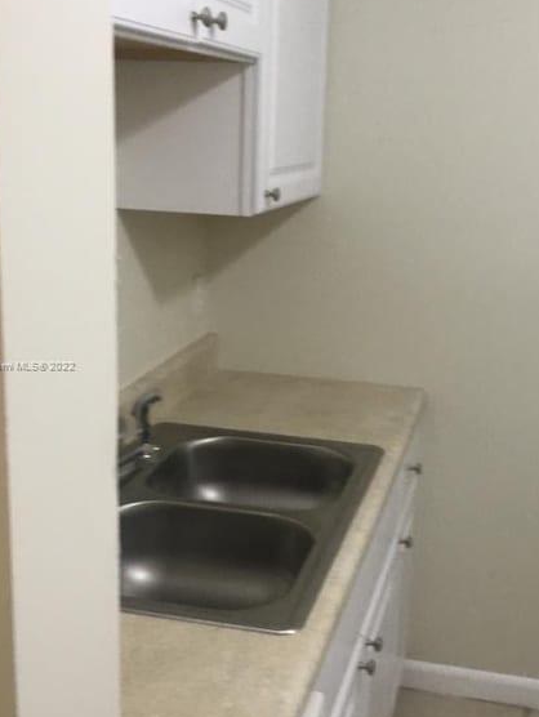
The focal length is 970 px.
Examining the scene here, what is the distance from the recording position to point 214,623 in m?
1.46

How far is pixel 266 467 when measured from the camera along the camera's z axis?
2.28 m

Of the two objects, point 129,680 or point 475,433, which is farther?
point 475,433

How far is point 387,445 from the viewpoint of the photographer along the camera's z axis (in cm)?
222

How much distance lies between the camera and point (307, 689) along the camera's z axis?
4.31 feet

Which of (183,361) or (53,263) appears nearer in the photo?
(53,263)

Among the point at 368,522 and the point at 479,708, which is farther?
the point at 479,708

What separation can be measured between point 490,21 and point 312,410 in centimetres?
106

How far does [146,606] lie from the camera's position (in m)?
1.52

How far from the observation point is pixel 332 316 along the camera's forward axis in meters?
2.66

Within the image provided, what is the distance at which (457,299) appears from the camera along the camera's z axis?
2.55 meters

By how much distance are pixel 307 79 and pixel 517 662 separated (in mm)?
1707

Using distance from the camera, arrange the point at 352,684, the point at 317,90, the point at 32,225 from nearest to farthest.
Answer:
the point at 32,225 < the point at 352,684 < the point at 317,90

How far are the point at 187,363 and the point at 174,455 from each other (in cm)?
40

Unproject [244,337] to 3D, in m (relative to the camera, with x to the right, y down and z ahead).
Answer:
(-0.07, -0.06, 2.74)

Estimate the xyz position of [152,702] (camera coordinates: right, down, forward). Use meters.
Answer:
(-0.15, 0.45, 1.28)

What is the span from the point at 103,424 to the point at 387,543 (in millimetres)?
1559

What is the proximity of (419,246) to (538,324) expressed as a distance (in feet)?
1.21

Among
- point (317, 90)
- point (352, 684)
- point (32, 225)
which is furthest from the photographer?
point (317, 90)

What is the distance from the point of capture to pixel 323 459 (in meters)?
2.21

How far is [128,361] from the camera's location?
227 centimetres

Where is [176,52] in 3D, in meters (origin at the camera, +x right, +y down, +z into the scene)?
(-0.17, -0.57, 1.83)

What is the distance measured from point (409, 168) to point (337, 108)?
242mm
